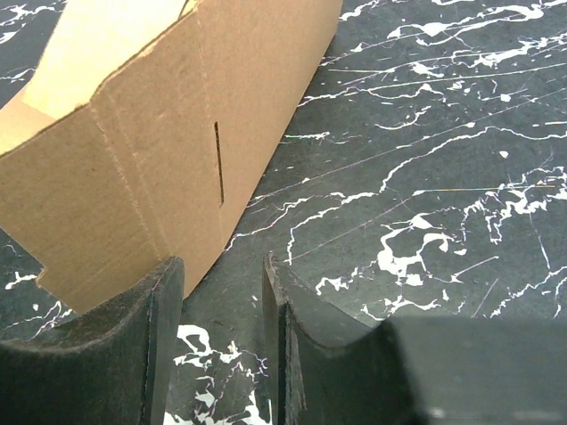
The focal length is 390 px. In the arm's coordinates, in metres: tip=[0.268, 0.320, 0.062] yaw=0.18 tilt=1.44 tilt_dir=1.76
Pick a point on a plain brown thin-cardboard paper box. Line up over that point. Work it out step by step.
Plain brown thin-cardboard paper box: at (112, 167)
Spot straight below the gripper: (230, 306)
Error right in the picture: about -0.023 m
Error up in the picture: about 0.001 m
Picture right, in the arm's axes = (cos(yaw), sin(yaw)) = (cos(0.18), sin(0.18)) = (0.984, 0.179)
Picture up, in the arm's axes = (-sin(yaw), cos(yaw)) = (-0.179, 0.984)
Move = error right * picture right + error up * picture up = -0.023 * (0.984, 0.179) + 0.001 * (-0.179, 0.984) = (-0.023, -0.003) m
New position = tip + move = (0.268, 0.320) + (-0.023, -0.003) = (0.245, 0.317) m
Length of the move = sqrt((-0.023)^2 + (-0.003)^2) = 0.023 m
Lined up before moving (within 0.02 m)? 0.023 >= 0.02, so no
